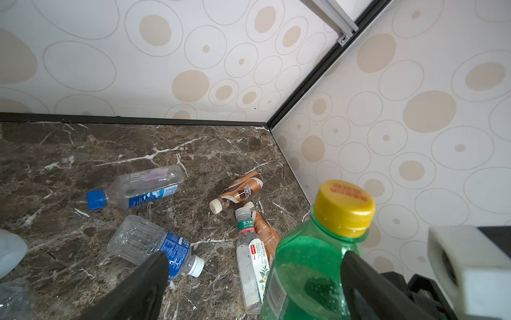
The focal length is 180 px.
<question>The plastic bottle at (134, 189) would fall on which page of a book spread, right or left, if the image is printed mirrored?</question>
<answer>right</answer>
<question>Were the yellow cap at (345, 208) dragged directly away from the gripper, would it drift left or right in this view?</question>
<answer>right</answer>
<question>Dragging both straight at the camera, does the yellow cap at (345, 208) reach it before the plastic bottle at (134, 189)?</question>
<answer>yes</answer>
